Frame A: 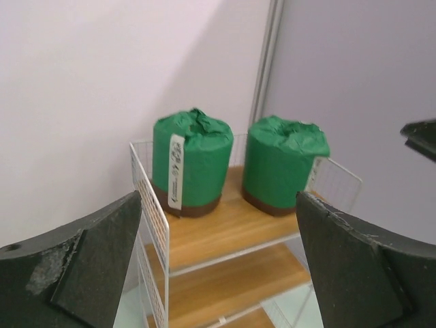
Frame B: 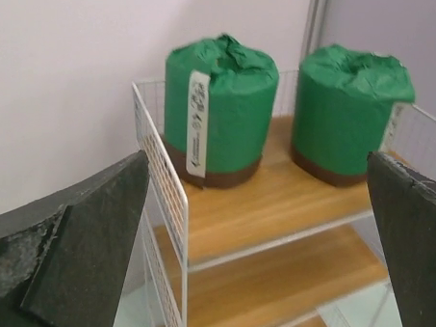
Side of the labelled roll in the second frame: right.
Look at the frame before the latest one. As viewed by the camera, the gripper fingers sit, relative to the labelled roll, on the left.
